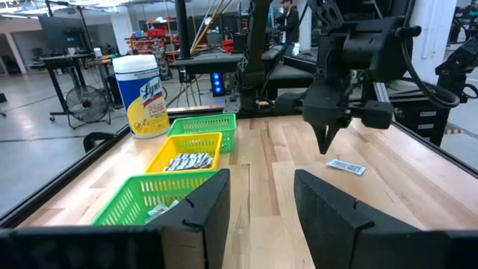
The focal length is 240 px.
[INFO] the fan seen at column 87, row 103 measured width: 562 mm.
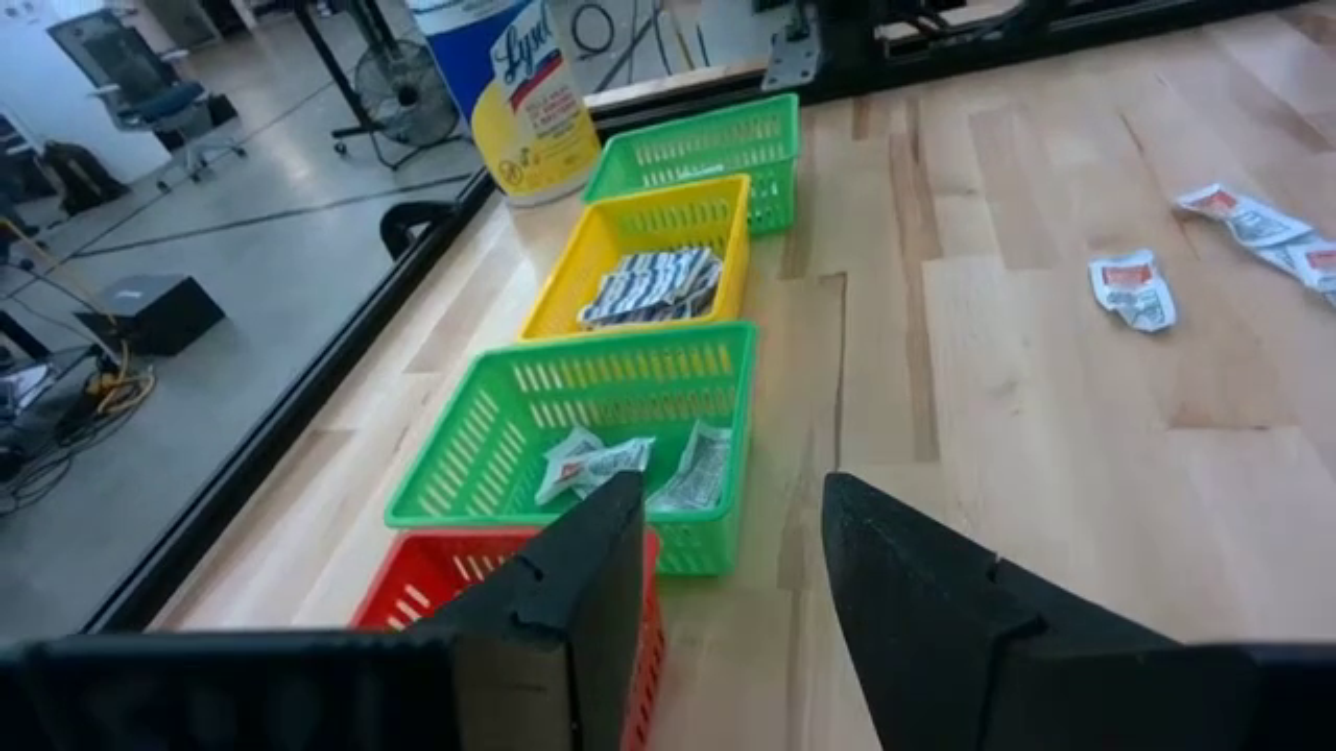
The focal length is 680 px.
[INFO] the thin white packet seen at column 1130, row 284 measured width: 31 mm.
